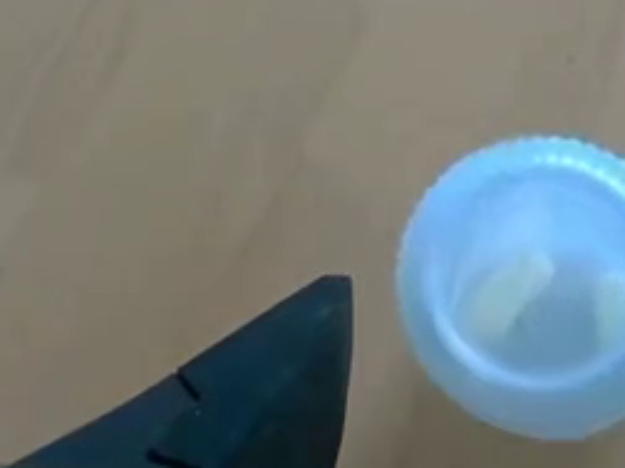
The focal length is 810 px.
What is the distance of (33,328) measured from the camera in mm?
169

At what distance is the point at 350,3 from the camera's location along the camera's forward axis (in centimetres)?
16.4

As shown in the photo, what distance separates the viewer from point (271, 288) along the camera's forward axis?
6.14 inches

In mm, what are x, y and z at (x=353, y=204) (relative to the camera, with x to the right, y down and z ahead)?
(8, -6, 154)

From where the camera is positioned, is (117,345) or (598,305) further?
(117,345)

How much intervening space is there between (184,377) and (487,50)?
0.331 ft

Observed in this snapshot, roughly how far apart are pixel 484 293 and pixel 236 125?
8.2 cm

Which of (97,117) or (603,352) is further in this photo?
(97,117)

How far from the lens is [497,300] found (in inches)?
3.84

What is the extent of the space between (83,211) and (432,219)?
0.317 feet

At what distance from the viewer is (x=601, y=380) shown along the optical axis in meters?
0.093

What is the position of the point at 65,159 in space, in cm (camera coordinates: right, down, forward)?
(-5.0, -1.6, 17.6)

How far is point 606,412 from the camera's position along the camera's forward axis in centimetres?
9.5

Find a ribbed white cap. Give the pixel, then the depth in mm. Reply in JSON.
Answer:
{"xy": [544, 288], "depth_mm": 96}

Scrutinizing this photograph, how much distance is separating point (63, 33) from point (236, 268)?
6.9cm

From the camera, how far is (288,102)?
163mm

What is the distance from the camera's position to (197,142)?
16.8 centimetres

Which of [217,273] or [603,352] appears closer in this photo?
[603,352]
